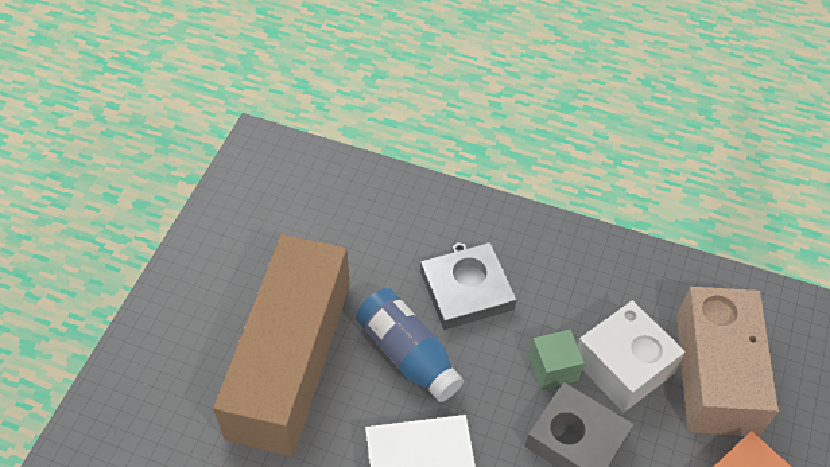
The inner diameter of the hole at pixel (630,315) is 0.5 inches.
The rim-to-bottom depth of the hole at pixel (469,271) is 0.6 inches.
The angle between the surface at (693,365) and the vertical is 1 deg.
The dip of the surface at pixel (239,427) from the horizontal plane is 90 deg.
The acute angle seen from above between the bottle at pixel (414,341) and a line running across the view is 51 deg.
